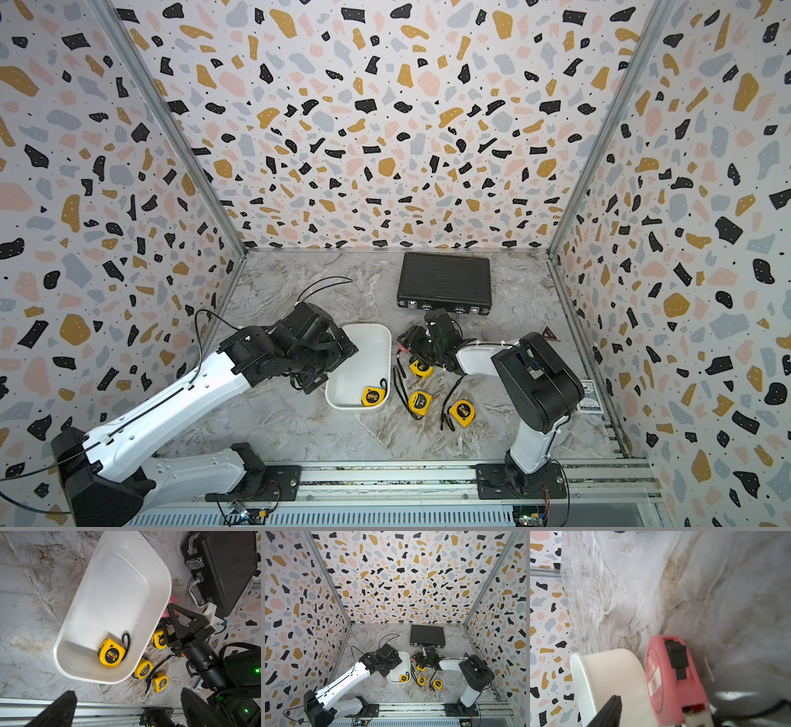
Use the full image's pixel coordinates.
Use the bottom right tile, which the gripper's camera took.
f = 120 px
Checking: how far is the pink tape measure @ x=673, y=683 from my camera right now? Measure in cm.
I'd estimate 6.8 cm.
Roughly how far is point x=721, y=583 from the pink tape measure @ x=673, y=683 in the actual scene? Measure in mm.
About 62 mm, straight-line.
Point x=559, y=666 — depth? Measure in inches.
It's roughly 21.5 in from the lens.
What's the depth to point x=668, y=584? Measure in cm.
Somewhere near 10.6 cm.
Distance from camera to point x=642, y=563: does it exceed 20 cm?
nope
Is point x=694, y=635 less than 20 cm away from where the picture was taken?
yep
